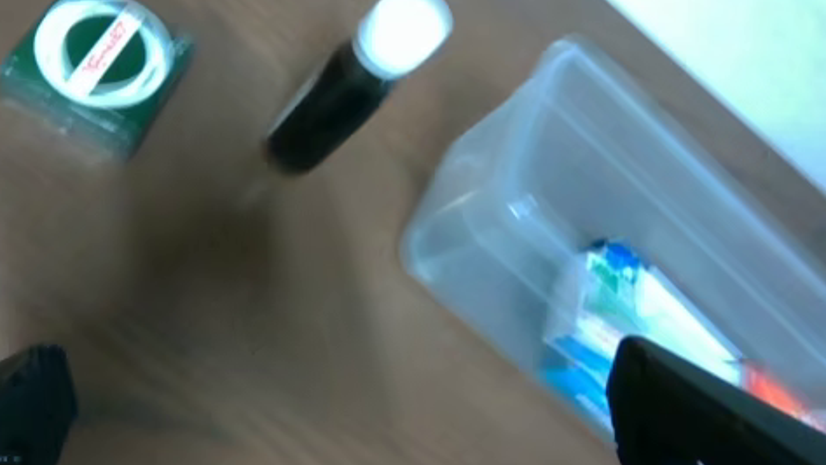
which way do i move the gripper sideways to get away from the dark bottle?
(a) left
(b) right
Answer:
a
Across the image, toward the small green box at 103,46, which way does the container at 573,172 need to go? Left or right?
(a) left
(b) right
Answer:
a
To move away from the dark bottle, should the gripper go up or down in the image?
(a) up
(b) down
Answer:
b
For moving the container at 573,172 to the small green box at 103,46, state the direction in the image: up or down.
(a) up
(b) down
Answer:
a
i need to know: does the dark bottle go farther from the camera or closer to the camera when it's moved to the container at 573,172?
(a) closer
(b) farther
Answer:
b
